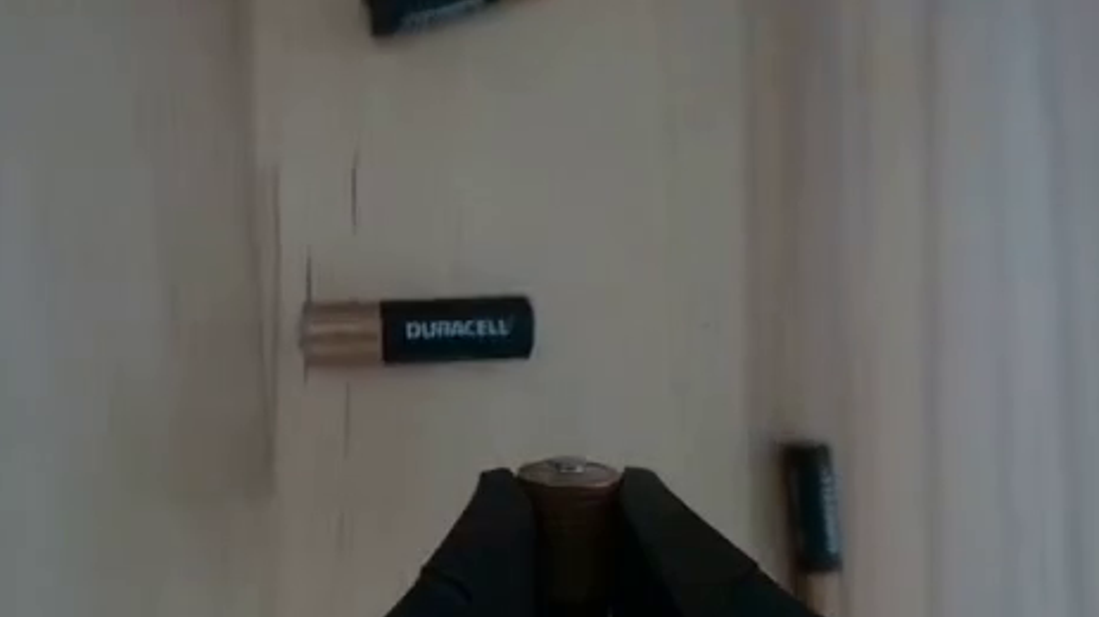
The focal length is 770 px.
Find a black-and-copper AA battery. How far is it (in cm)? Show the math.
Position in the image: (468, 328)
Endpoints: (302, 335), (532, 327)
Apparent size = sqrt((532 - 302)^2 + (335 - 327)^2) = 230 px
True size: about 4.7 cm
Distance = focal length * true size / apparent size = 770 * 4.7 / 230 = 15.7 cm
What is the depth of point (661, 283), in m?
0.18
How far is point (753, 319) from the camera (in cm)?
18.3
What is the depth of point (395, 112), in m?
0.17
